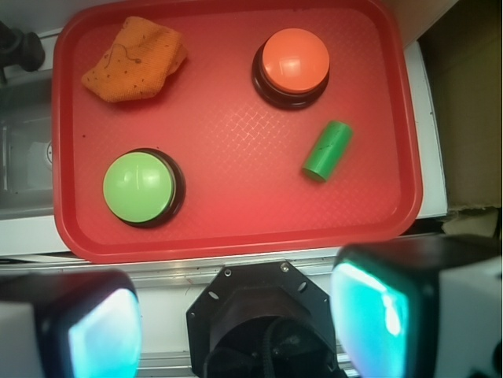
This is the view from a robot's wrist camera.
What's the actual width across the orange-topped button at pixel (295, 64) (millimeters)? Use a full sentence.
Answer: The orange-topped button at pixel (295, 64) has a width of 71 mm.
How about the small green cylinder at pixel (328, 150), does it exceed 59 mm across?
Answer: nope
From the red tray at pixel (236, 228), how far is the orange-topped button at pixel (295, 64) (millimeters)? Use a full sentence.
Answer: The segment joining the red tray at pixel (236, 228) and the orange-topped button at pixel (295, 64) has a length of 186 mm.
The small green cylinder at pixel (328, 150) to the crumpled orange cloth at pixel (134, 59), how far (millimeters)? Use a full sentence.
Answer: Measured point to point, the small green cylinder at pixel (328, 150) and the crumpled orange cloth at pixel (134, 59) are 222 mm apart.
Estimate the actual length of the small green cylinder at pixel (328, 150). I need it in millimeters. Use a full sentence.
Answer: End to end, the small green cylinder at pixel (328, 150) spans about 69 mm.
